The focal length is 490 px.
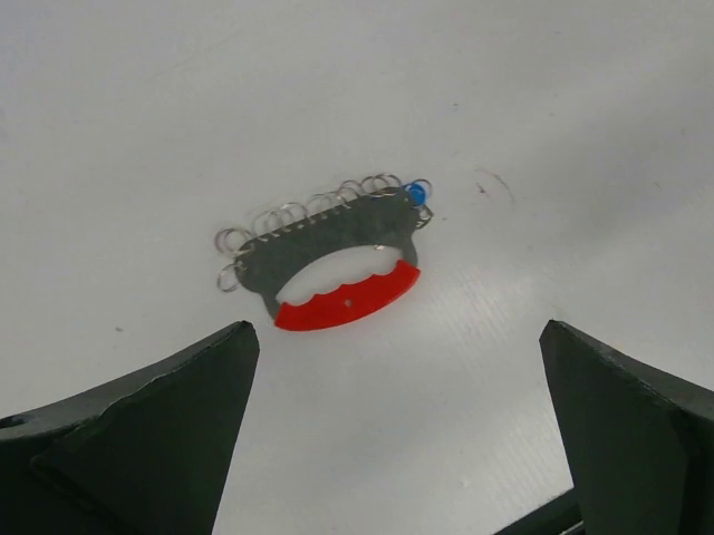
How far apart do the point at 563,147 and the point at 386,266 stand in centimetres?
16.8

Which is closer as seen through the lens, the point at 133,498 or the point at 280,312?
the point at 133,498

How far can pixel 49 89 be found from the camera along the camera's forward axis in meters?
0.43

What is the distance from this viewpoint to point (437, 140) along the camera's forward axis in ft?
1.25

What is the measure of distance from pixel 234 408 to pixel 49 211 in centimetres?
36.2

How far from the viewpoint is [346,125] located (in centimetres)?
39.1

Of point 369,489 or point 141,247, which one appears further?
point 141,247

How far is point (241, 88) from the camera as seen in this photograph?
405 mm

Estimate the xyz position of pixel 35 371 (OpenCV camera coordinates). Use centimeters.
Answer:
(-25.0, 8.1, 40.0)

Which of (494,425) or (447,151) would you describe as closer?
(494,425)

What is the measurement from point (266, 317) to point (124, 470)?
11.81 inches

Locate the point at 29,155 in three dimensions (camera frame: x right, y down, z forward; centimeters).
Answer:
(-26.6, -9.2, 42.2)

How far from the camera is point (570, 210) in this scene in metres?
0.36

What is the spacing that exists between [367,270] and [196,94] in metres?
0.20

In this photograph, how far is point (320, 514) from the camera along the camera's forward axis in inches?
14.17

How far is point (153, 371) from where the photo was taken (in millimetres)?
106

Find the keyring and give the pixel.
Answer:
(330, 262)

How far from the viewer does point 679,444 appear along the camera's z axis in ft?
0.23
